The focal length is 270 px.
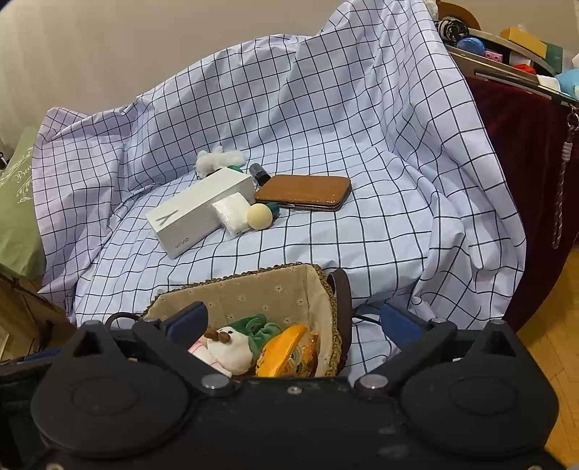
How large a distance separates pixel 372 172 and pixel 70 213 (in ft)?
1.927

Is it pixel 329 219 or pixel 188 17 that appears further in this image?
pixel 188 17

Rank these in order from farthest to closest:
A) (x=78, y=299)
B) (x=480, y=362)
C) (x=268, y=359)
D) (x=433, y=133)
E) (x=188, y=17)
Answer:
(x=188, y=17), (x=78, y=299), (x=433, y=133), (x=268, y=359), (x=480, y=362)

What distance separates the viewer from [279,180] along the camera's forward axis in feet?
1.488

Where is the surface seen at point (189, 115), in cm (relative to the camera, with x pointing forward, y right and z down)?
(53.5, -24.4, -27.8)

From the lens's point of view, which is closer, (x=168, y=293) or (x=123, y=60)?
(x=168, y=293)

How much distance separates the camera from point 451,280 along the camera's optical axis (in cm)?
30.5

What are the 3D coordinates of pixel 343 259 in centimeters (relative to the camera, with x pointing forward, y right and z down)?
(31.8, 5.5, 2.6)

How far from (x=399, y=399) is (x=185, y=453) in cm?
4.5

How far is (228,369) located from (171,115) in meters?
0.535

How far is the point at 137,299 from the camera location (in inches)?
13.22

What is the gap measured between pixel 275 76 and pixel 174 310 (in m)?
0.499

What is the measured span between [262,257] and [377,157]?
273 millimetres

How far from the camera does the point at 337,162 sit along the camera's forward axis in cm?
49.4

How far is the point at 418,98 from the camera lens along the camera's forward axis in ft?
1.094

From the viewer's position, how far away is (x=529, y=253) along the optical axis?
0.806 feet

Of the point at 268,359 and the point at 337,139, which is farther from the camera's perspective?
the point at 337,139

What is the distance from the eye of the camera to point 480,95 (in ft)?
0.804

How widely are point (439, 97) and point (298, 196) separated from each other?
0.839 feet

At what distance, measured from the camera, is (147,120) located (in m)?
0.525

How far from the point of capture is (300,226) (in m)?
0.363

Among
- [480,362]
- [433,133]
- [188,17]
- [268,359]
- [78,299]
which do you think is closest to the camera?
[480,362]

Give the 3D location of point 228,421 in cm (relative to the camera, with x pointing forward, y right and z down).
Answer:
(4.3, -1.4, 3.6)
